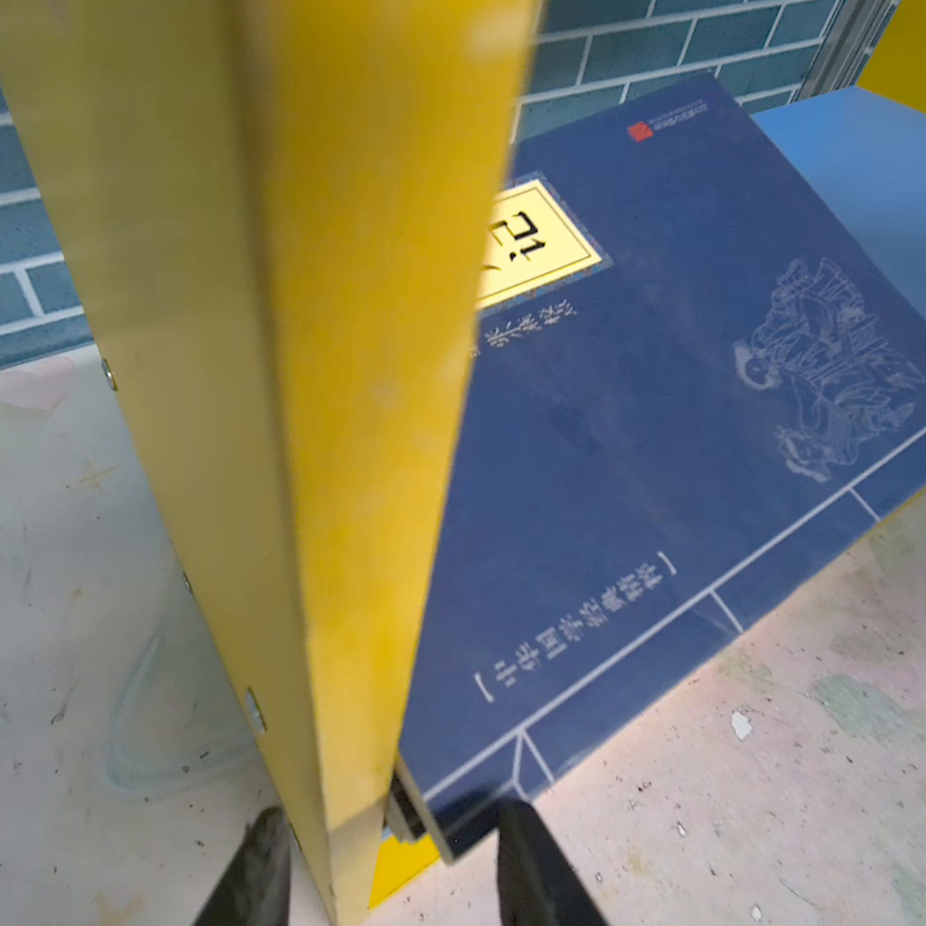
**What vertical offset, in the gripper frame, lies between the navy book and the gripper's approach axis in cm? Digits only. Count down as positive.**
-4.1

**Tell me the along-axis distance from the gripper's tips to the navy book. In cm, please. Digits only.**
7.0

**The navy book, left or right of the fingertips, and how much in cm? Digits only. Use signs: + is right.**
7.8

